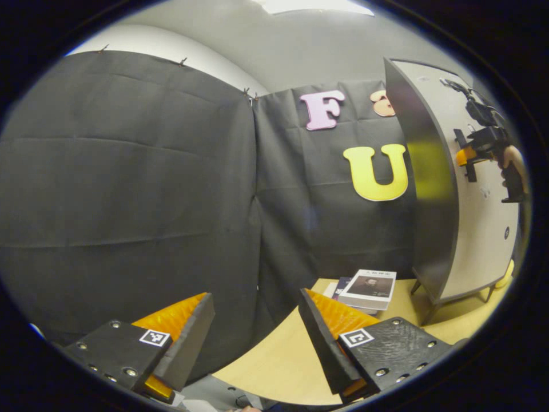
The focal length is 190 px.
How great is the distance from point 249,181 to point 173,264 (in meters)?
0.648

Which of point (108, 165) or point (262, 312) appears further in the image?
point (262, 312)

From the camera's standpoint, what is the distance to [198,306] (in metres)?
0.109

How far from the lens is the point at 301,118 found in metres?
1.057

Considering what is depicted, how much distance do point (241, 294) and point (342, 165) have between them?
0.950 m

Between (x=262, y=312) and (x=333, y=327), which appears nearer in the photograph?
(x=333, y=327)

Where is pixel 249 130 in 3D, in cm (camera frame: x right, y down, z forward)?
(-15.4, -57.0, 110.5)

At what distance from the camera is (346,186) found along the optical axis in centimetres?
91.5

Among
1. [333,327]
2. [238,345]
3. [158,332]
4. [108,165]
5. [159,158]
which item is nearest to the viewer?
[158,332]

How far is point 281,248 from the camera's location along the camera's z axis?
1.031 metres

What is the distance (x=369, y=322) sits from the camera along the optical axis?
8.0 cm

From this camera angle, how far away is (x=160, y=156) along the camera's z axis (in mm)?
598

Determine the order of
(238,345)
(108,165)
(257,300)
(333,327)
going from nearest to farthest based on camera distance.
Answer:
1. (333,327)
2. (108,165)
3. (238,345)
4. (257,300)

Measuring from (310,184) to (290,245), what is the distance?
40.8 centimetres

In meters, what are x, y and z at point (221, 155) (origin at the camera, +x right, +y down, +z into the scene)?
(-0.269, -0.299, 0.882)

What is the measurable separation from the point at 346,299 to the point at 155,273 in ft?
2.191

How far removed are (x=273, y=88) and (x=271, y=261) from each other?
2.969m

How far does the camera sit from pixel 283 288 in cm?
103.5

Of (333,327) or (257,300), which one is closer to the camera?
(333,327)

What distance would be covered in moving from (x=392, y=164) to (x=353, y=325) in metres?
0.974

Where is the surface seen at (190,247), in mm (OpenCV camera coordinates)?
(-336, 191, 660)

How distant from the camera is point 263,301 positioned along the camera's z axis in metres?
1.046

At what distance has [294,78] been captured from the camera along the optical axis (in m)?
2.177
